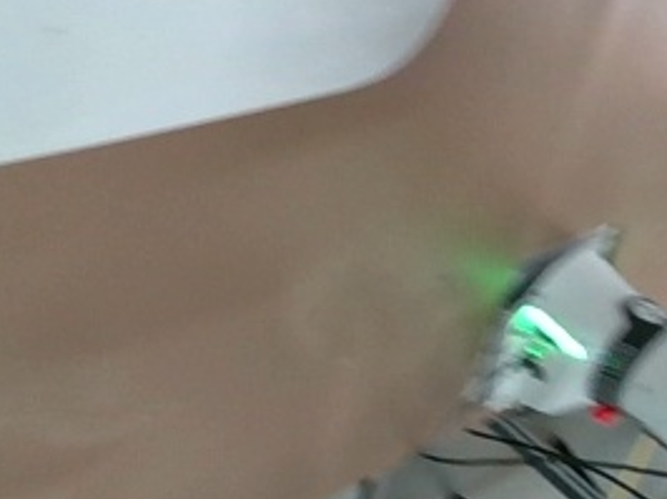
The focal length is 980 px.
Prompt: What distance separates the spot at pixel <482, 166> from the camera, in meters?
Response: It's about 0.920m away.

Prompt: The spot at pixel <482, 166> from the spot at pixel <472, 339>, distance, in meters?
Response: Roughly 0.258m.

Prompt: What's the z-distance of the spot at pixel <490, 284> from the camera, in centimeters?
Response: About 105.8cm.

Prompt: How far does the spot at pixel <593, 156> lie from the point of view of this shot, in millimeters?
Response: Its depth is about 1047mm.

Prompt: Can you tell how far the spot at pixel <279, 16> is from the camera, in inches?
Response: It's 17.8in away.

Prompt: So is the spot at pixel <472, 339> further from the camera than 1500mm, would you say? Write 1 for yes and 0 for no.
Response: 0

